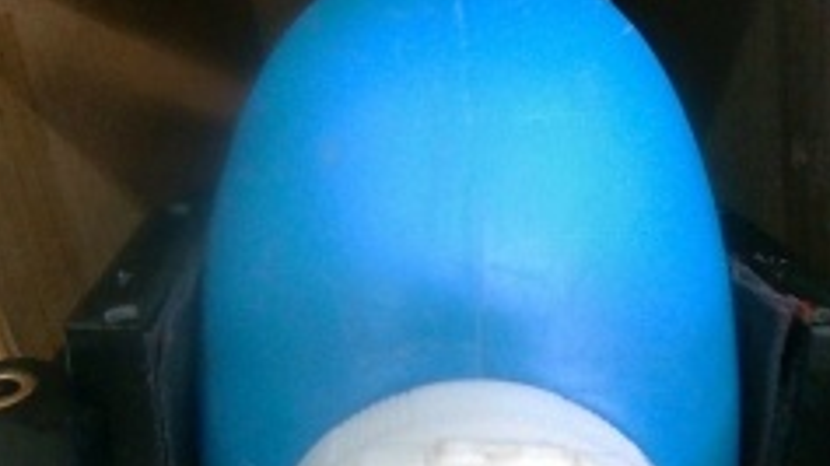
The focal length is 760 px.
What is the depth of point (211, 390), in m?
0.078
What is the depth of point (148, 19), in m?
0.142
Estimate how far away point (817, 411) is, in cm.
7.1
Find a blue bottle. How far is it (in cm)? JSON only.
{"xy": [464, 229], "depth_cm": 7.1}
